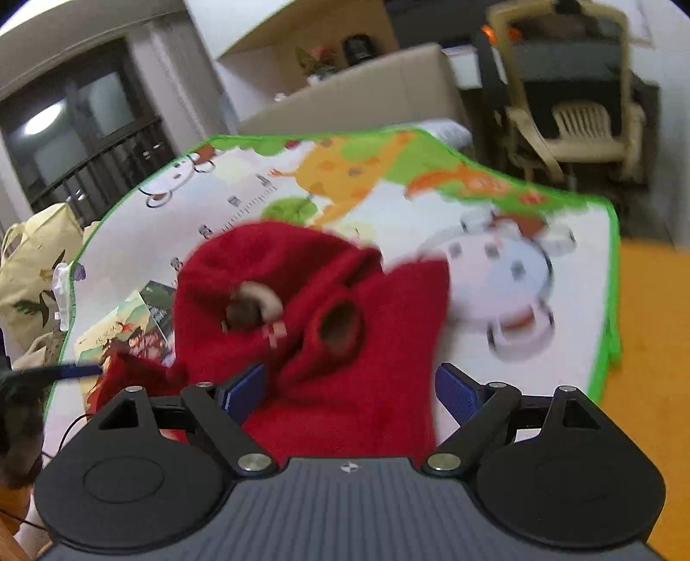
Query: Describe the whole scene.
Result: A dark two-fingered gripper with blue parts is in front of a bunched-up red cloth on a colourful mat. The mat lies on an orange-brown floor in a room. A beige seat back, a pale chair and a large dark window can be seen behind it.
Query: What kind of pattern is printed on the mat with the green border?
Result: Colourful cartoon animals
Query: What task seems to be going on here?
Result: A gripper seems to be handling or folding a piece of red cloth.
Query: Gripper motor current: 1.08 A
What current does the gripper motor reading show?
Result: The gripper motor current is 1.08 A.
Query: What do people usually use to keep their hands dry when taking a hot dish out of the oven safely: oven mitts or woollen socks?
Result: Oven mitts
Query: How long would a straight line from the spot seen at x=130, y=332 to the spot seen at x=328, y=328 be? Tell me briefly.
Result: Roughly 18.8 inches in a straight line.
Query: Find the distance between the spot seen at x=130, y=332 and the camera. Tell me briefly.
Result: 20.0 inches from the camera.
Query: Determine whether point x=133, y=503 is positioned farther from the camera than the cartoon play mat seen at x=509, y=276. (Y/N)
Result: N
